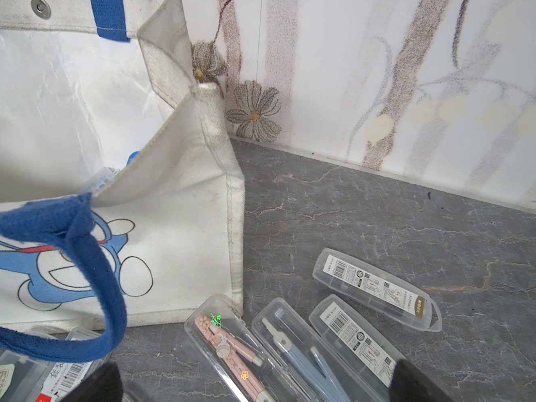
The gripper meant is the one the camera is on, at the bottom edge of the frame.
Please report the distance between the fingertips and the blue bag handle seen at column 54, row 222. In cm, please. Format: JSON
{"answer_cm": 9.9}
